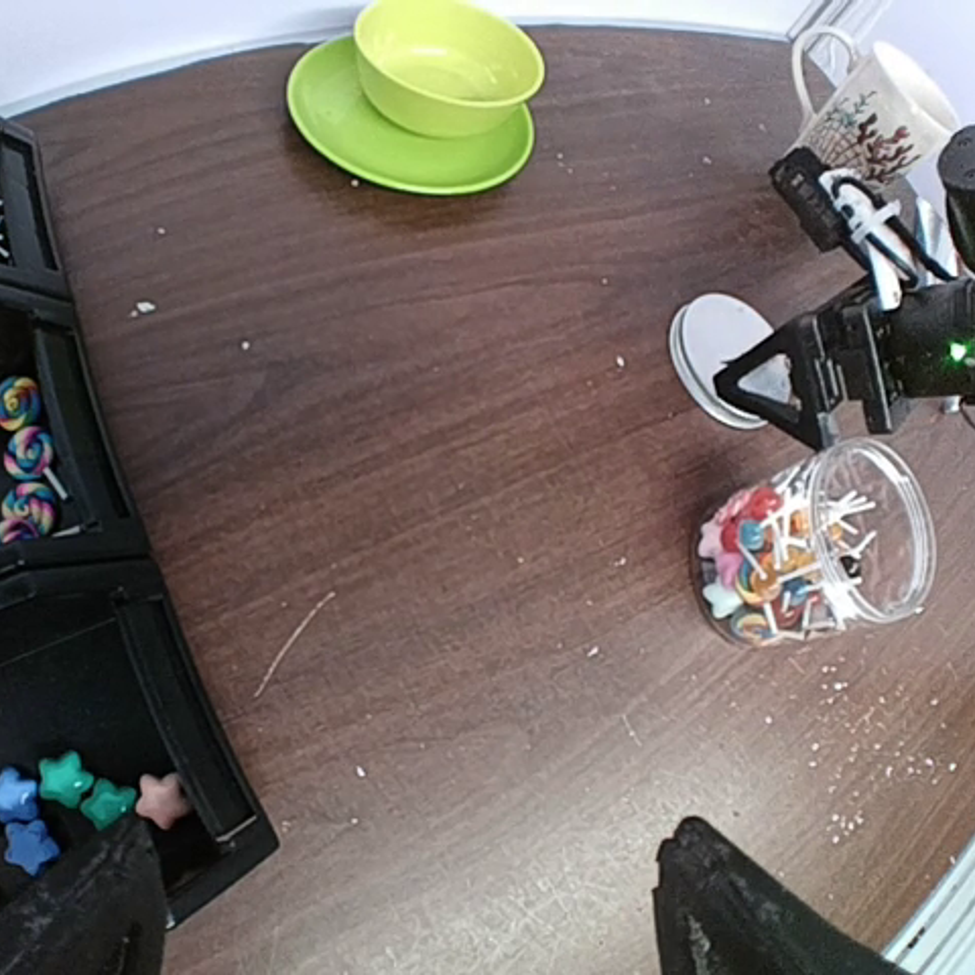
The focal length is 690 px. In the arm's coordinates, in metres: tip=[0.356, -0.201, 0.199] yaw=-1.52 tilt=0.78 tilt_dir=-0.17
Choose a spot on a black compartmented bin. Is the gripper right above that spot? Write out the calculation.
Black compartmented bin: at (76, 661)
Going straight down, the gripper lands at: (315, 779)
Offset right in the picture ≈ -0.102 m
Offset up in the picture ≈ 0.042 m
Picture right, in the arm's axes = (cos(yaw), sin(yaw)) = (cos(-1.52), sin(-1.52)) = (0.051, -0.999)
Picture up, in the arm's axes = (-sin(yaw), cos(yaw)) = (0.999, 0.051)
Move = offset right × picture right + offset up × picture up = -0.102 × (0.051, -0.999) + 0.042 × (0.999, 0.051) = (0.037, 0.104) m
Goal = tip + move = (0.356, -0.201) + (0.037, 0.104) = (0.393, -0.097) m
Length of the move = √(0.037² + 0.104²) = 0.110 m
Lined up (within 0.02 m)? 0.110 ≥ 0.02, so no
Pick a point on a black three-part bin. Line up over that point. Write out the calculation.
Black three-part bin: at (112, 685)
Going straight down, the gripper lands at: (315, 779)
Offset right in the picture ≈ -0.085 m
Offset up in the picture ≈ 0.033 m
Picture right, in the arm's axes = (cos(yaw), sin(yaw)) = (cos(-1.52), sin(-1.52)) = (0.051, -0.999)
Picture up, in the arm's axes = (-sin(yaw), cos(yaw)) = (0.999, 0.051)
Move = offset right × picture right + offset up × picture up = -0.085 × (0.051, -0.999) + 0.033 × (0.999, 0.051) = (0.029, 0.087) m
Goal = tip + move = (0.356, -0.201) + (0.029, 0.087) = (0.385, -0.114) m
Length of the move = √(0.029² + 0.087²) = 0.092 m
Lined up before the move (within 0.02 m)? 0.092 ≥ 0.02, so no
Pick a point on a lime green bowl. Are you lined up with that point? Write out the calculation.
Lime green bowl: at (447, 70)
Going straight down, the gripper lands at: (315, 779)
Offset right in the picture ≈ 0.056 m
Offset up in the picture ≈ 0.407 m
Picture right, in the arm's axes = (cos(yaw), sin(yaw)) = (cos(-1.52), sin(-1.52)) = (0.051, -0.999)
Picture up, in the arm's axes = (-sin(yaw), cos(yaw)) = (0.999, 0.051)
Move = offset right × picture right + offset up × picture up = 0.056 × (0.051, -0.999) + 0.407 × (0.999, 0.051) = (0.409, -0.035) m
Goal = tip + move = (0.356, -0.201) + (0.409, -0.035) = (0.765, -0.236) m
Length of the move = √(0.409² + (-0.035)²) = 0.410 m
Lined up (within 0.02 m)? 0.410 ≥ 0.02, so no
